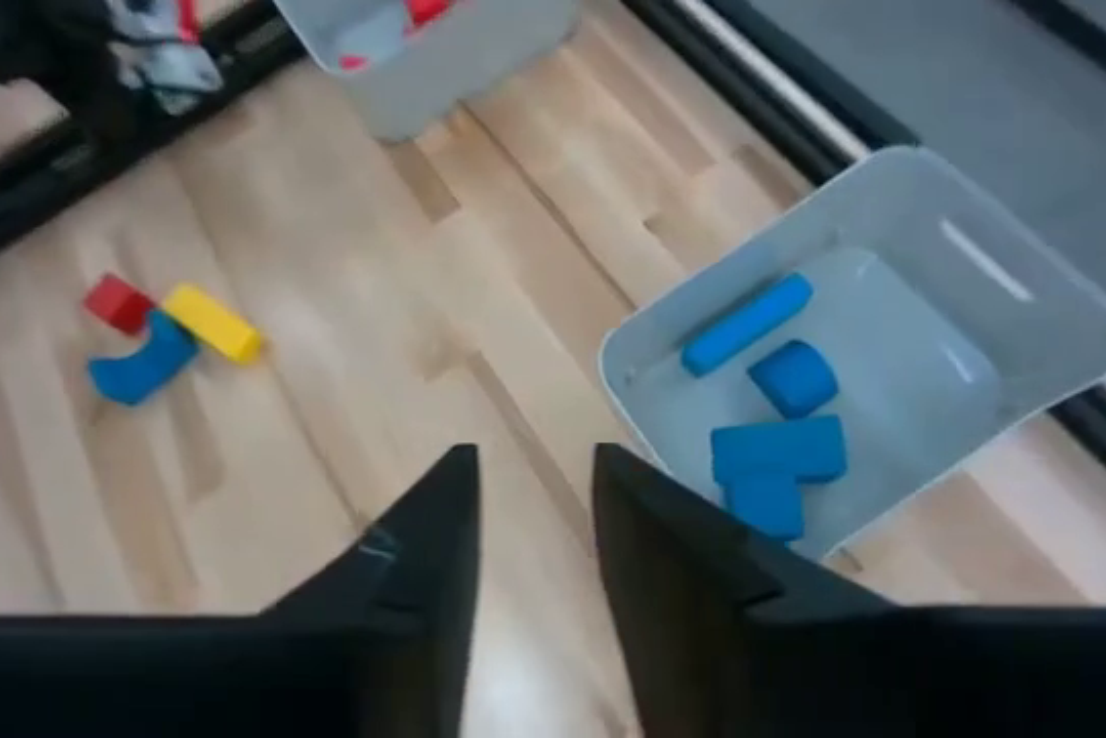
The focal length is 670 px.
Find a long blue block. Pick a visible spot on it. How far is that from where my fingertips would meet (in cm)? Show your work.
Where the fingertips would meet: pixel (550, 479), depth ≈ 10.9 cm
Long blue block: pixel (128, 378), depth ≈ 43.9 cm
Ahead = object depth - fingertip depth = 43.9 - 10.9 = 33.0 cm
Right of the fingertips ≈ -24.8 cm
Down from the fingertips ≈ -1.0 cm
Total distance = √(ahead² + right² + down²) = √(33.0² + (-24.8)² + (-1.0)²) = 41.3 cm
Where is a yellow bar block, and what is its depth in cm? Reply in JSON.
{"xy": [191, 306], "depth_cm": 45.2}
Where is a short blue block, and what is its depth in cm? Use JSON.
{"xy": [791, 447], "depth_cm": 33.8}
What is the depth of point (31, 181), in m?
0.516
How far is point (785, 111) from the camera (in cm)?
41.6
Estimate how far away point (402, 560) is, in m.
0.067
